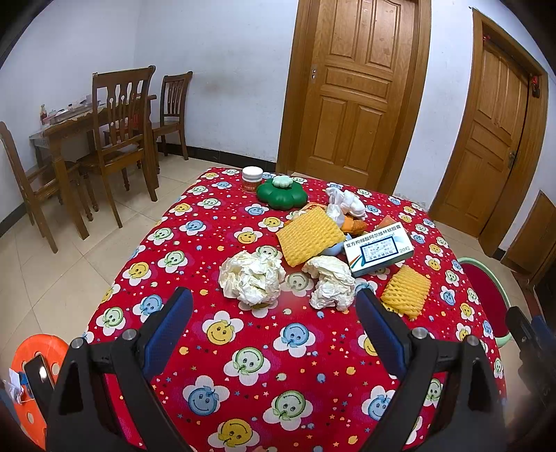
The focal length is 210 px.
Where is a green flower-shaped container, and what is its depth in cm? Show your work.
Pixel: (292, 196)
Opposite edges: (256, 192), (307, 198)
Apparent size = sqrt((307 - 256)^2 + (198 - 192)^2) = 51 px
Real size ≈ 9.4 cm
Distance = focal length * real size / apparent size = 210 * 9.4 / 51 = 38.7 cm
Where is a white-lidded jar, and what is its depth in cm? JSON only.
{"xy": [252, 175], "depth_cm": 39.5}
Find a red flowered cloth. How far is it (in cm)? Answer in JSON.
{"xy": [284, 376], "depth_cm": 15.9}
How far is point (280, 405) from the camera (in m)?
0.136
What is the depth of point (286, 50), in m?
1.168
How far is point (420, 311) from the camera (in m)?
0.221
